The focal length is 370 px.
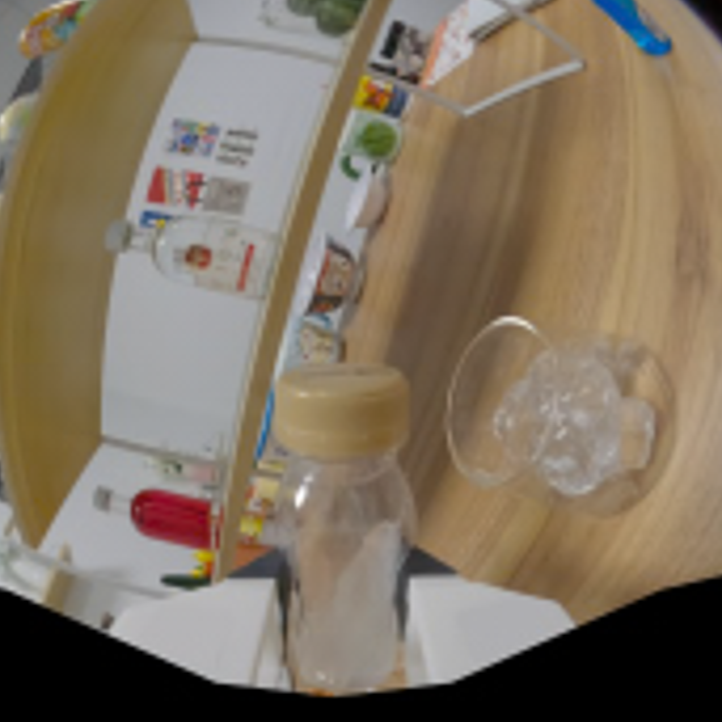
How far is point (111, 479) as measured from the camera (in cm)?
122.0

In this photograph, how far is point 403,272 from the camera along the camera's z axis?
448 mm

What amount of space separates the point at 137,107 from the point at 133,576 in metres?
1.218

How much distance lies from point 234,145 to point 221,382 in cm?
135.0

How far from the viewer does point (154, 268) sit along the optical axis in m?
1.745

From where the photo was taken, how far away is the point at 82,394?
0.281 m

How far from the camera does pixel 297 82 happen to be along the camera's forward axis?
5.248ft

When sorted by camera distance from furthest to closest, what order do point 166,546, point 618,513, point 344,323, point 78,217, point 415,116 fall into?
1. point 166,546
2. point 344,323
3. point 415,116
4. point 78,217
5. point 618,513

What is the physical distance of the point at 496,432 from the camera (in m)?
0.161

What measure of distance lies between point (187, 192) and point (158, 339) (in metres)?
0.848

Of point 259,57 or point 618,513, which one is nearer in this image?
point 618,513

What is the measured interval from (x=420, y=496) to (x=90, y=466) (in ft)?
5.095

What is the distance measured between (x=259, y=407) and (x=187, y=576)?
0.642 metres

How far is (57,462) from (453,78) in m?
0.649

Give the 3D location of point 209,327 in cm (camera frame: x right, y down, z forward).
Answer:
(-84.1, -19.1, 192.4)

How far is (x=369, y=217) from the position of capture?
569 mm

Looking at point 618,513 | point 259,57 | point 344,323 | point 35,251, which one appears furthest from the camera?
point 259,57

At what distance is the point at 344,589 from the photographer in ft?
0.294

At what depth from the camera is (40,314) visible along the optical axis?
0.584 ft

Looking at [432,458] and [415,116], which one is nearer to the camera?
[432,458]

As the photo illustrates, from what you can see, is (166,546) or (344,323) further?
(166,546)

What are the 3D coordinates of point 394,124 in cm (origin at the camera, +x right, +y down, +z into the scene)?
(6.6, -41.1, 54.5)

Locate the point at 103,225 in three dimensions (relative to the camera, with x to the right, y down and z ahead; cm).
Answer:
(-22.2, -12.1, 24.8)
